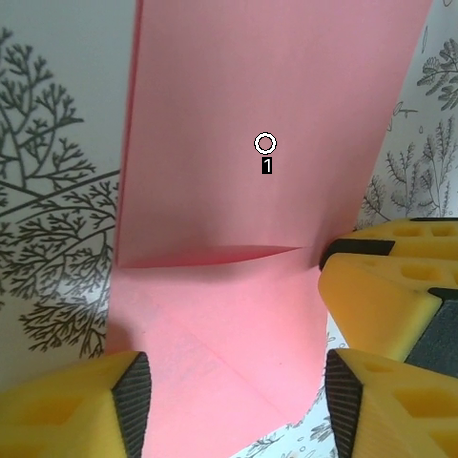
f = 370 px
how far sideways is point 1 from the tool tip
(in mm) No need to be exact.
Right 7 millimeters.
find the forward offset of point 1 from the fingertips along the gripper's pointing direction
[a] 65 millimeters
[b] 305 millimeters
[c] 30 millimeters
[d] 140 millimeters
c
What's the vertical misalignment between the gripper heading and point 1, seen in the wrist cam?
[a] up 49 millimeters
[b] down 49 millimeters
a
